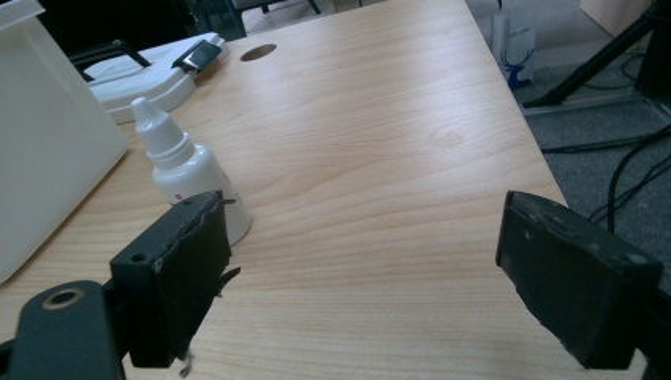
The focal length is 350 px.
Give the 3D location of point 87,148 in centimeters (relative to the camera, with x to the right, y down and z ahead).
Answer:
(-19.5, -3.3, 27.0)

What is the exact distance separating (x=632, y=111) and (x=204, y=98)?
1.373m

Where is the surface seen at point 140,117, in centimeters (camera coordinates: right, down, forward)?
(-8.6, -3.2, 15.1)

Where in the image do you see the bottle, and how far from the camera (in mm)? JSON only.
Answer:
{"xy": [185, 167], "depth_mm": 157}

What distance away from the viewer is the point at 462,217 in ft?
0.517

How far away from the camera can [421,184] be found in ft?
0.593

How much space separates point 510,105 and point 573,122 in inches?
47.37

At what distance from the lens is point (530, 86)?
1340 millimetres

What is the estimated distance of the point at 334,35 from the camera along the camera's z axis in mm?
406

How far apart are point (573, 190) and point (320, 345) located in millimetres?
1085

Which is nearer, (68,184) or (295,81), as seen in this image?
(68,184)

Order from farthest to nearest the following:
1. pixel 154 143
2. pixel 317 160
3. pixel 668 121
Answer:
pixel 668 121, pixel 317 160, pixel 154 143

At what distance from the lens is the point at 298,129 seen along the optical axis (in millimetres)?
261

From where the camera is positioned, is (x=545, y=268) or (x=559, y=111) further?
(x=559, y=111)

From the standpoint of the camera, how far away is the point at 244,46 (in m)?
0.480

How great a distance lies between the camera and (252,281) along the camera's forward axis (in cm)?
16.3

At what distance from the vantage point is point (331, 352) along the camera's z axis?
0.128 meters
